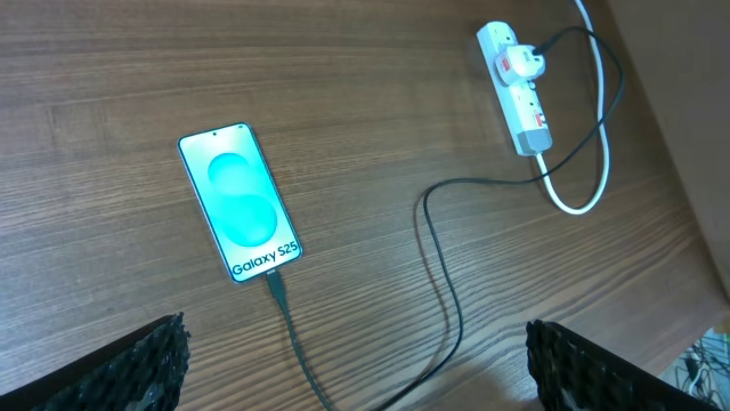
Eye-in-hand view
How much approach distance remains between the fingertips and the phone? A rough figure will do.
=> About 233 millimetres, forward only.
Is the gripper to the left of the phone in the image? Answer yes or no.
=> no
